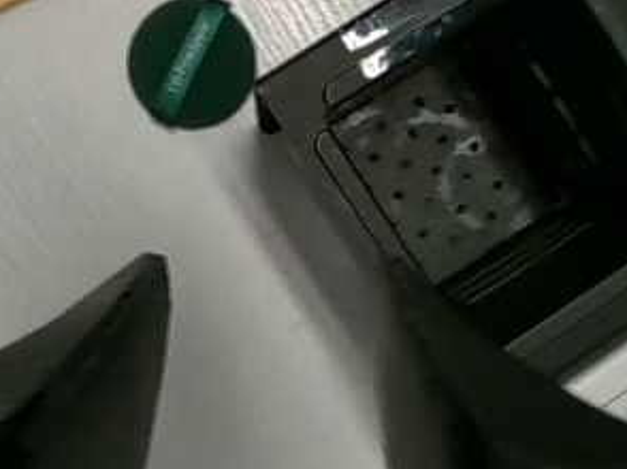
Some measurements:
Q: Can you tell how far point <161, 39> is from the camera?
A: 33.1 centimetres
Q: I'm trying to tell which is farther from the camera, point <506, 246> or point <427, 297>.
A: Point <506, 246>
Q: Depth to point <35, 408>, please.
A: 8.2 centimetres
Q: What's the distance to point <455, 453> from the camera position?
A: 7.4 centimetres
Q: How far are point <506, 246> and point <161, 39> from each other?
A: 15.8 centimetres
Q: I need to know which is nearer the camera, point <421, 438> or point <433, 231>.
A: Point <421, 438>
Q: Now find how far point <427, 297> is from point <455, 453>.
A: 4.9 centimetres
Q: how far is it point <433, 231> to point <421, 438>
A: 23.9 centimetres
